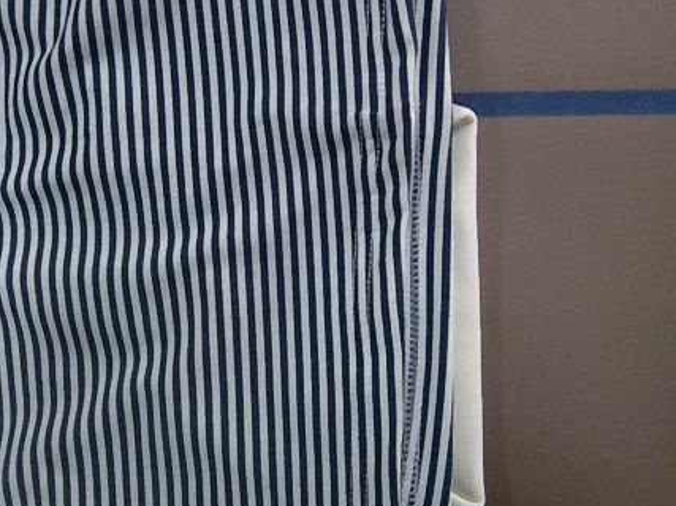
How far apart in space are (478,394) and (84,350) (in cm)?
16.0

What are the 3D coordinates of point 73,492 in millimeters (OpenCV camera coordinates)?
(-110, 99, 302)

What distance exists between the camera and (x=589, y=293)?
29.7cm

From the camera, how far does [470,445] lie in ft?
0.970

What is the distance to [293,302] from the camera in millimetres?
297

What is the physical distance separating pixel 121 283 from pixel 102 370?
3.8cm

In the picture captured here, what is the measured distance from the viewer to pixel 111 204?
29.2 cm

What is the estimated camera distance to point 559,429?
302 mm

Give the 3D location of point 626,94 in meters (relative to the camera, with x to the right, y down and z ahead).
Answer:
(0.112, -0.062, 0.290)

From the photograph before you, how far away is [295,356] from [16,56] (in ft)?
0.549

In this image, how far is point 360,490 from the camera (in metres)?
0.298

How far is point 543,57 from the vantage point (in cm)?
28.9

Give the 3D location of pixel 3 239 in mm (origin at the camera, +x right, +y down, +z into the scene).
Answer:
(-137, -5, 294)

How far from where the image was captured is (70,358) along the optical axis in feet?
0.982

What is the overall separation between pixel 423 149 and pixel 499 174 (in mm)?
34

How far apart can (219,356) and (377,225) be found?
8.3 cm

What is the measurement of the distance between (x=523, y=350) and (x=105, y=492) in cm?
18.1

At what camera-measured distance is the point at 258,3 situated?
11.31 inches
